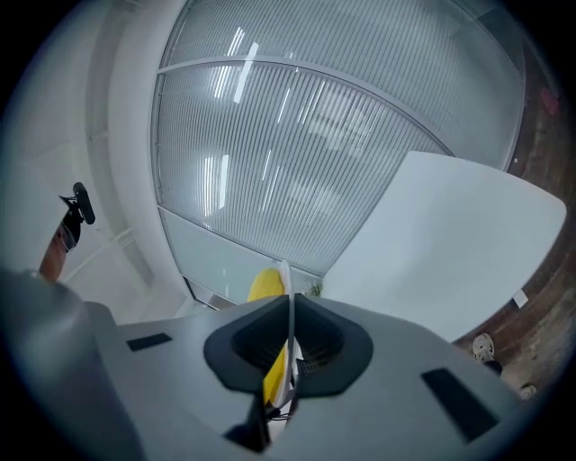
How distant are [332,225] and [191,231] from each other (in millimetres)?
1204

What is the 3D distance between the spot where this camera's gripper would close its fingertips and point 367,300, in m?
0.530

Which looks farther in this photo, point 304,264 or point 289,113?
point 304,264

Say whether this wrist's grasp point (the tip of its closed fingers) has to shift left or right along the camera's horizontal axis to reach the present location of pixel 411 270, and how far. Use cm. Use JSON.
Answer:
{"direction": "right", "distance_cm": 38.2}

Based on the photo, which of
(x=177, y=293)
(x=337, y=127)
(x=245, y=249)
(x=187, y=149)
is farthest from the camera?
(x=177, y=293)

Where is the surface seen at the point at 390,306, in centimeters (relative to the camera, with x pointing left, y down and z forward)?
(-32.4, 24.9, 34.2)

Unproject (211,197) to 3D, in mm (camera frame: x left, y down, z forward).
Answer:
(535, -217, 860)

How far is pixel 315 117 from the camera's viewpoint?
1.690 ft

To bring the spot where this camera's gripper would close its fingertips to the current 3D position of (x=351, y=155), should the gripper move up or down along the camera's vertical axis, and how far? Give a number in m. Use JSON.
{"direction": "up", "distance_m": 0.406}

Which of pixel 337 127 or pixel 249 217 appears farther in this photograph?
pixel 249 217

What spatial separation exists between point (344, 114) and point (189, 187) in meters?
1.074

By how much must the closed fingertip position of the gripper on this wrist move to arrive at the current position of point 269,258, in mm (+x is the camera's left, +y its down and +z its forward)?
(144, 180, 929)

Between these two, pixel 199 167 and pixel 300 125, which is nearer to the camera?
pixel 300 125

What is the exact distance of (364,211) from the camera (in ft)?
2.297

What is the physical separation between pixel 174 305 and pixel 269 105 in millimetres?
3591

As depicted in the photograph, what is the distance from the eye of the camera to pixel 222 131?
2.027ft

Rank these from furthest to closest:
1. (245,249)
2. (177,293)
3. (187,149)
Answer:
(177,293), (245,249), (187,149)

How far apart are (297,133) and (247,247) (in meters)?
0.840

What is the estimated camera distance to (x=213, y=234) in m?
1.041

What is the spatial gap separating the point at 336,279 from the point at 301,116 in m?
0.924

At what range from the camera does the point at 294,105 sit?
0.502 meters

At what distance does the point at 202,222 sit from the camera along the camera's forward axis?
3.301 feet

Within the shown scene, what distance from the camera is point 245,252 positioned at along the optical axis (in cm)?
106.4

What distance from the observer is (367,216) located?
0.712 metres

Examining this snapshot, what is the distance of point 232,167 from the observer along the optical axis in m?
0.720

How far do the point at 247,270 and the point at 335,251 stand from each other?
796mm

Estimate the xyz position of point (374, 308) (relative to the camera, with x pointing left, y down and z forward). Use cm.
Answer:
(-30.9, 28.7, 40.2)
